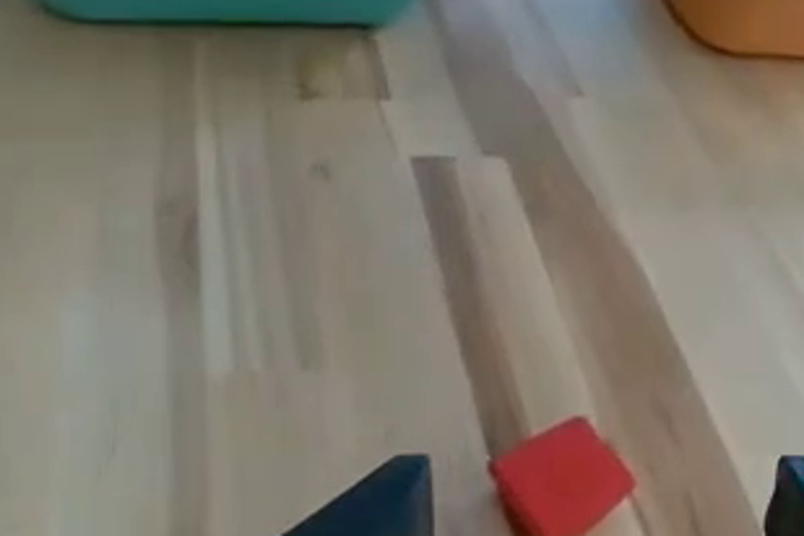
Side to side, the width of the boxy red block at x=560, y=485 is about 0.039 m.
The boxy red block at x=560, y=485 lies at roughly 0.258 m from the camera.
